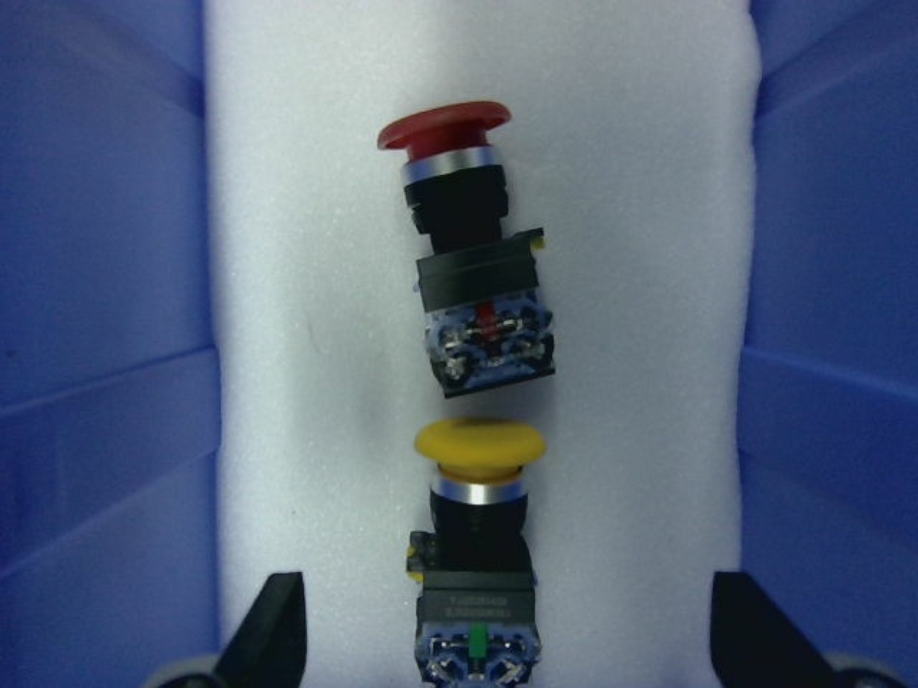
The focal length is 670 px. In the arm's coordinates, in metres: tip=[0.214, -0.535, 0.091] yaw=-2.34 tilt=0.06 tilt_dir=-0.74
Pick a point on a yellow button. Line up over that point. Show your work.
Yellow button: at (474, 447)
Going straight down, the gripper lands at: (506, 538)
Error right in the image ~ -0.009 m
Error up in the image ~ 0.028 m
Image right, in the arm's axes = (cos(yaw), sin(yaw)) = (cos(-2.34), sin(-2.34)) = (-0.696, -0.718)
Image up, in the arm's axes = (-sin(yaw), cos(yaw)) = (0.718, -0.696)
Move = error right * image right + error up * image up = -0.009 * (-0.696, -0.718) + 0.028 * (0.718, -0.696) = (0.026, -0.013) m
New position = tip + move = (0.214, -0.535) + (0.026, -0.013) = (0.240, -0.548) m
Length of the move = sqrt(0.026**2 + (-0.013)**2) = 0.029 m
Lined up before the move (within 0.02 m)? 0.029 >= 0.02, so no
